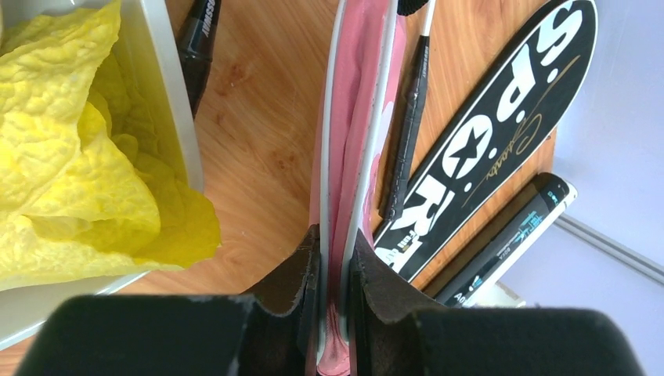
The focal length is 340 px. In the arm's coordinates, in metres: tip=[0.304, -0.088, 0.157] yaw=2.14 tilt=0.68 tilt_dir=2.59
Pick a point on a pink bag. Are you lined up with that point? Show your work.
Pink bag: at (335, 176)
Going straight down, the gripper lands at: (216, 118)
Offset right in the picture ~ -0.004 m
Offset up in the picture ~ 0.032 m, ignoring height (the point only appears below the landing spot because of the viewpoint)
Picture right, in the arm's axes = (cos(yaw), sin(yaw)) = (cos(2.14), sin(2.14)) = (-0.539, 0.842)
Picture up, in the arm's axes = (-sin(yaw), cos(yaw)) = (-0.842, -0.539)
Move = offset right * picture right + offset up * picture up = -0.004 * (-0.539, 0.842) + 0.032 * (-0.842, -0.539) = (-0.025, -0.021) m
Target = tip + move = (0.304, -0.088) + (-0.025, -0.021) = (0.279, -0.109) m
Distance to move = sqrt((-0.025)**2 + (-0.021)**2) = 0.033 m
Lined up (within 0.02 m)? 0.033 >= 0.02, so no
